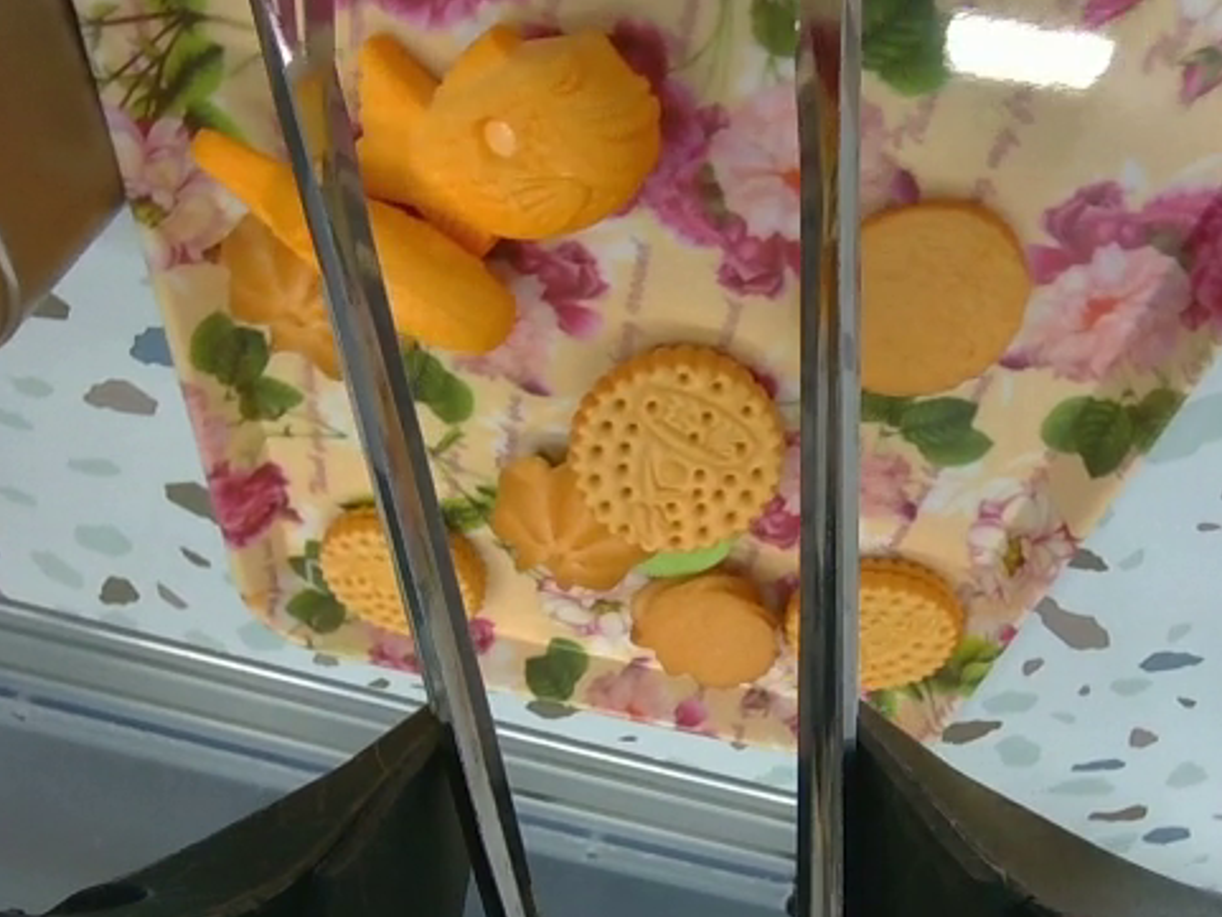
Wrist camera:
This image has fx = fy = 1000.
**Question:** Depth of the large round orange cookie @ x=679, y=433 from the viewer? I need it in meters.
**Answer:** Roughly 0.218 meters from the viewpoint.

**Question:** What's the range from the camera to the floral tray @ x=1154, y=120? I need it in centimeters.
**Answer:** 17.0 centimeters.

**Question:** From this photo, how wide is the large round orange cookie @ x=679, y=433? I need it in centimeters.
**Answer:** Just about 4.7 centimeters.

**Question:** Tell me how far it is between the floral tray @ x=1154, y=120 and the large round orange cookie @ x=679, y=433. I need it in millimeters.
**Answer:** Straight line: 105 millimeters.

